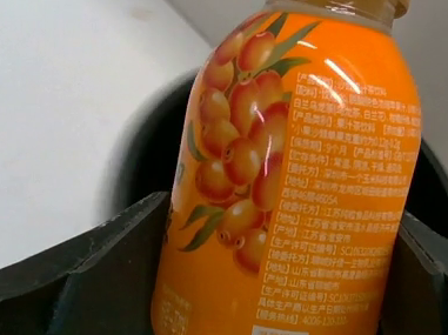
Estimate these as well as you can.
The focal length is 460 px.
### How long is a straight line from the fingertips to the orange bottle located at column 289, row 187? Answer in a sentence.
The orange bottle located at column 289, row 187 sits 0.050m from the gripper's fingertips.

